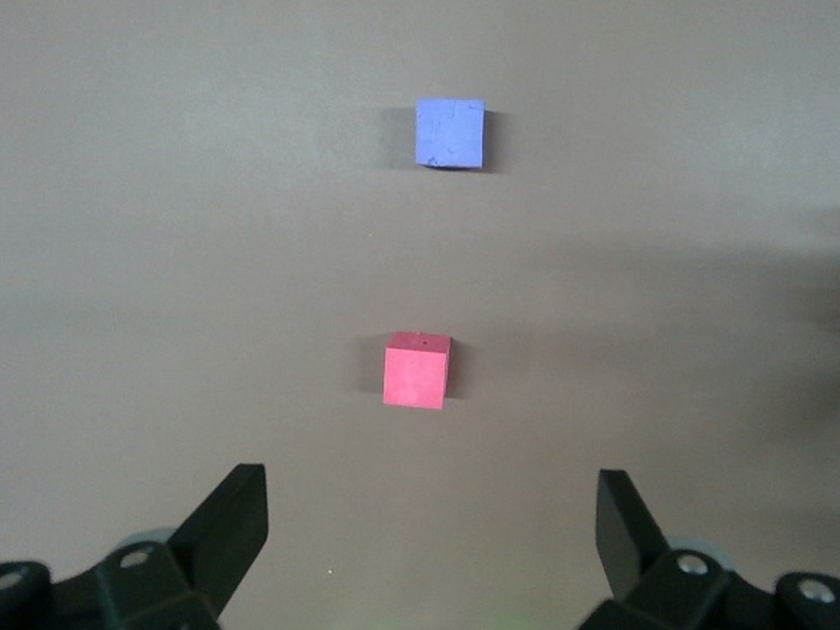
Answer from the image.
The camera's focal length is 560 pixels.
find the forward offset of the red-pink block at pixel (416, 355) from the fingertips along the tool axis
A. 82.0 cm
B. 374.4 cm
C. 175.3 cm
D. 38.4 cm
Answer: D. 38.4 cm
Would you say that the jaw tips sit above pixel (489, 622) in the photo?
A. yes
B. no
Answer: A. yes
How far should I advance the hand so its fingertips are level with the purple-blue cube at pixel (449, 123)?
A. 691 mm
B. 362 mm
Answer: B. 362 mm
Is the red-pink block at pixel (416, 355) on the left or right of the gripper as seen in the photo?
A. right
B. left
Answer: B. left
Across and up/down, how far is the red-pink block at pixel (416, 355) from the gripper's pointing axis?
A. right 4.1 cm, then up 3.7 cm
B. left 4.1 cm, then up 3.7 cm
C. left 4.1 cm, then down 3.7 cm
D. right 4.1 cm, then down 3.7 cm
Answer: C. left 4.1 cm, then down 3.7 cm
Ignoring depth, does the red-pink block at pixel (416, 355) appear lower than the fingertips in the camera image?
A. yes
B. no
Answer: B. no
